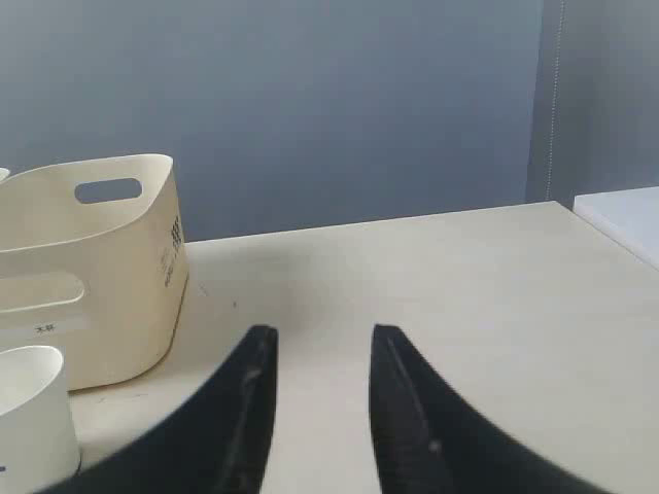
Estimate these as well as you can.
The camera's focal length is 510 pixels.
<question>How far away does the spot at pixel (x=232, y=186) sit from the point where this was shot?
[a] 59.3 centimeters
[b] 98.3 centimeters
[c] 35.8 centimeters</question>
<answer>b</answer>
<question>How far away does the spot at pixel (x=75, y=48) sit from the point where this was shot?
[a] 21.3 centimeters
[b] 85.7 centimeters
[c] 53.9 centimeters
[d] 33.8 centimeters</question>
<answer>b</answer>
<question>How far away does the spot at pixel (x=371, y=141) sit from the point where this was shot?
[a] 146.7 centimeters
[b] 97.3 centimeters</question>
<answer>b</answer>
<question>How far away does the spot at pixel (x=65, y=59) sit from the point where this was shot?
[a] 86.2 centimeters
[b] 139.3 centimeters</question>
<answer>a</answer>
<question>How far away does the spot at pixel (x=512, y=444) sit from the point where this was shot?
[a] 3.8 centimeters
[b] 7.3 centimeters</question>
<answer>b</answer>
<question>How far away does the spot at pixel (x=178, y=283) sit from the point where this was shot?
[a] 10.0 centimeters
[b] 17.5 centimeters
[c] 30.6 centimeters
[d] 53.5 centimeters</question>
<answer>d</answer>
